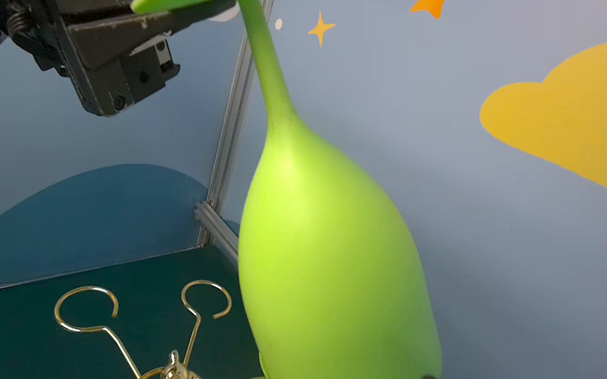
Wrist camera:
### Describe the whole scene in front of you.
A glossy lime-green object with a rounded body and a narrow neck fills the middle of the view, with a black mechanical part at the upper left. Below that, gold-coloured metal wire loops stand over a dark green surface. The pale blue wall behind is decorated with a yellow cloud shape and stars, and metal framing runs along the corner.

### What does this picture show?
It shows a smooth, bright green, bulb-shaped object with a long thin neck, close to the camera, with shiny bent-metal loops on a dark green surface to its left.

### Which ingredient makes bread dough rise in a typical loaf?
Yeast

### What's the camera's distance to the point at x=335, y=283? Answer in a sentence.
The distance from the camera to the point at x=335, y=283 is 0.13 m.

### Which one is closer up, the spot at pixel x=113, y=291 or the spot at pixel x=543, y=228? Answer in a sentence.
In the comparison between the spot at pixel x=113, y=291 and the spot at pixel x=543, y=228, the closer to the camera is the spot at pixel x=543, y=228.

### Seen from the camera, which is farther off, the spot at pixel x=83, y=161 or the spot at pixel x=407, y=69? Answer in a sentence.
Of the spot at pixel x=83, y=161 and the spot at pixel x=407, y=69, the camera is farther from the spot at pixel x=83, y=161.

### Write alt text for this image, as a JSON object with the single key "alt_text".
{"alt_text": "A bright green bulb-shaped object with a thin neck in front of a pale blue wall with yellow and orange decorations, beside gold-coloured metal wire loops"}

